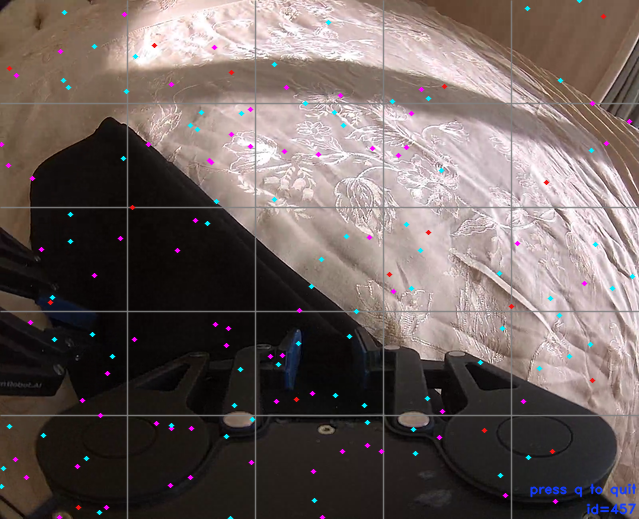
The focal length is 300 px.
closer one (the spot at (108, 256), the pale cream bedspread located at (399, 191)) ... the spot at (108, 256)
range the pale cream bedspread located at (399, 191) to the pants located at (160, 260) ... 0.191m
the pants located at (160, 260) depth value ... 0.173m
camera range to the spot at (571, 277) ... 0.225m
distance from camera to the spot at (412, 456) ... 0.046m
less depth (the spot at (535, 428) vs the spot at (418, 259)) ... the spot at (535, 428)
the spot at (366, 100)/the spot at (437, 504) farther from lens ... the spot at (366, 100)
